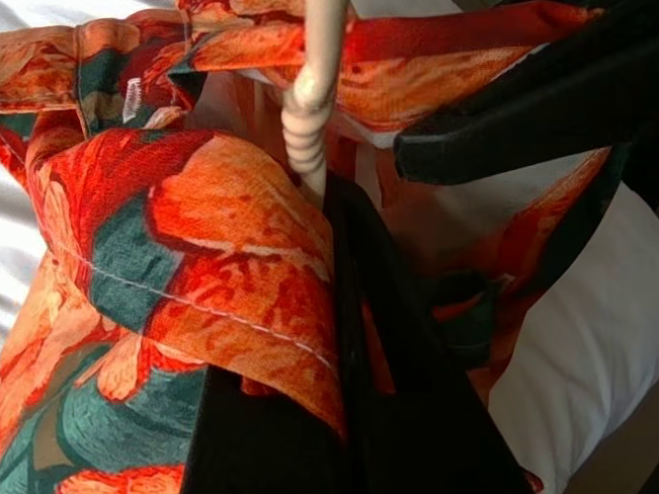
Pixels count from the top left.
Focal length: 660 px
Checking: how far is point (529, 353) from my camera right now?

46.2 centimetres.

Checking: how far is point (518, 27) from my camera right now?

10.4 centimetres.

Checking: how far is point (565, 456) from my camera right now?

46.5 centimetres.

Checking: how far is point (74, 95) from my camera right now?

14.6 centimetres.

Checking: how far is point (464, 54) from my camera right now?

10.1 centimetres.

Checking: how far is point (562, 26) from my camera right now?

10.5 centimetres.

